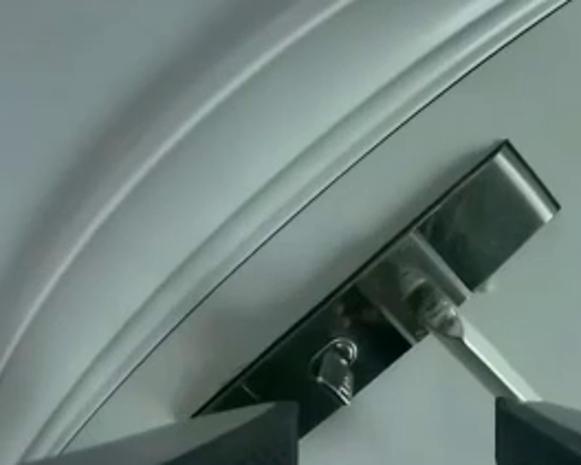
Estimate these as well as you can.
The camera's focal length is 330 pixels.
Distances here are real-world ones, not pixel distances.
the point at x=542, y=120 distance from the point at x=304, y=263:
8.4 inches
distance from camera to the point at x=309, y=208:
9.2 inches
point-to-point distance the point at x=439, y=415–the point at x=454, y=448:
1.4 inches
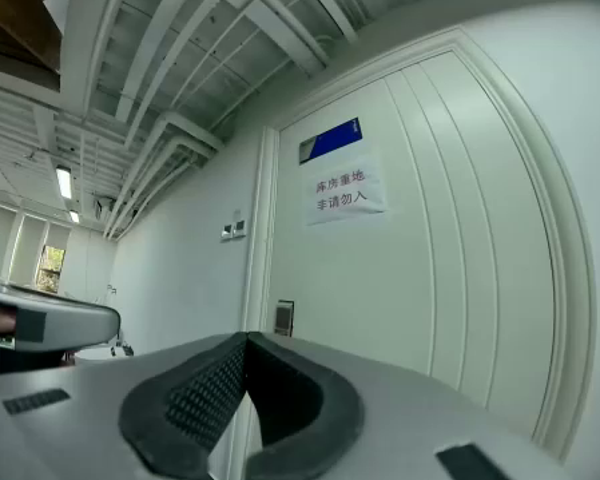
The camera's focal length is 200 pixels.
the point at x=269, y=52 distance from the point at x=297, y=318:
58.2 inches
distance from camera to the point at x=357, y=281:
24.0 inches
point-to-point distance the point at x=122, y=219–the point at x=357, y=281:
152.1 inches
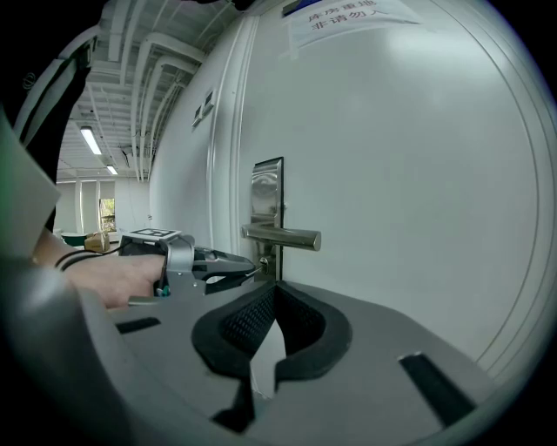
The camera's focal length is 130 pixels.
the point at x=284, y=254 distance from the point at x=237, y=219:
5.7 inches
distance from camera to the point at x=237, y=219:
11.9 inches
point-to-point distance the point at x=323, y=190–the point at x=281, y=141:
4.7 inches
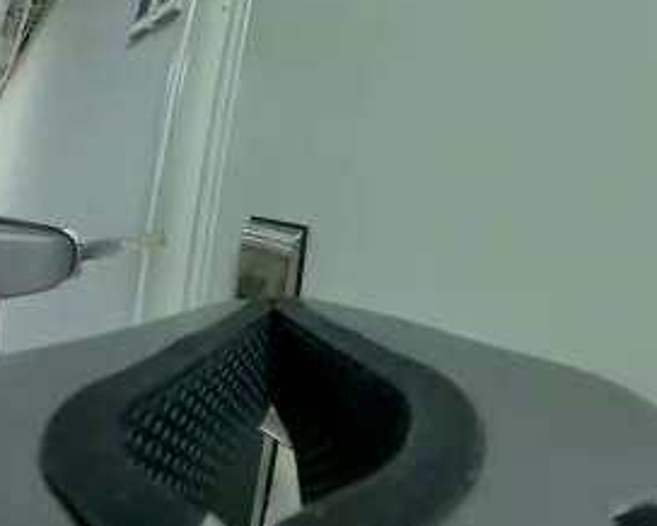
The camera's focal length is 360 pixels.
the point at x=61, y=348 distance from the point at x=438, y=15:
10.8 inches
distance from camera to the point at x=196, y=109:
14.6 inches
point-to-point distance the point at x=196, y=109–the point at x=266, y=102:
4.2 inches
